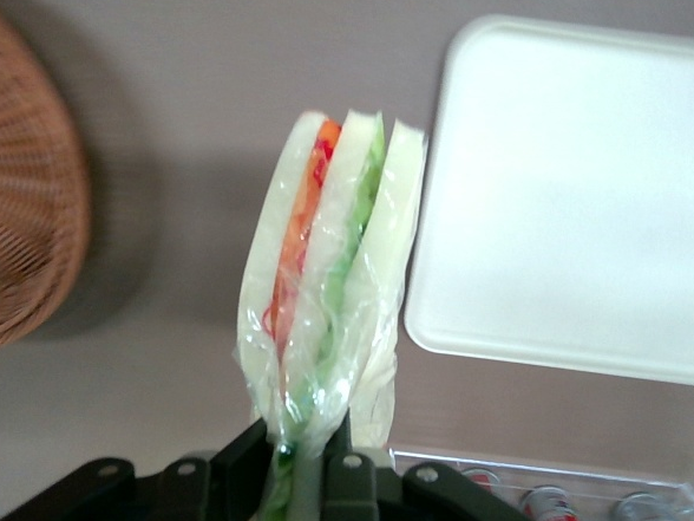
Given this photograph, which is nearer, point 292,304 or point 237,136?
point 292,304

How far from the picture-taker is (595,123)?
13.77 inches

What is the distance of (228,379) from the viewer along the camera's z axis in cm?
43.8

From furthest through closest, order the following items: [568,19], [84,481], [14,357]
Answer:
[14,357] → [568,19] → [84,481]

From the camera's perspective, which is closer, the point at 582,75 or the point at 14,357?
the point at 582,75

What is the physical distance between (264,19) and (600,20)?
24.3 cm

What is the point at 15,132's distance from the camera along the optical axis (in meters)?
0.362

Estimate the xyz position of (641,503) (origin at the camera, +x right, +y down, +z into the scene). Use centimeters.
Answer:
(29.8, 24.6, 44.7)

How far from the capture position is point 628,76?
33.9 centimetres

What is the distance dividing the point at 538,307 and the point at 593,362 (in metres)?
0.078

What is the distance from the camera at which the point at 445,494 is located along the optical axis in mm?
100

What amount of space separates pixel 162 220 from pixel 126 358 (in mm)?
145

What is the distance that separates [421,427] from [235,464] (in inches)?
14.24

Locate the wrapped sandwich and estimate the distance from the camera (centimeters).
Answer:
[329, 304], 13.6 centimeters

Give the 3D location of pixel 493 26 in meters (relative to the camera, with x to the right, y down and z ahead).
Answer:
(0.107, -0.170, 0.334)

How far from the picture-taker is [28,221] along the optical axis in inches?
15.17

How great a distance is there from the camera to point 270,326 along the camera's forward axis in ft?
0.450

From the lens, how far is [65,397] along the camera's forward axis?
1.487 ft
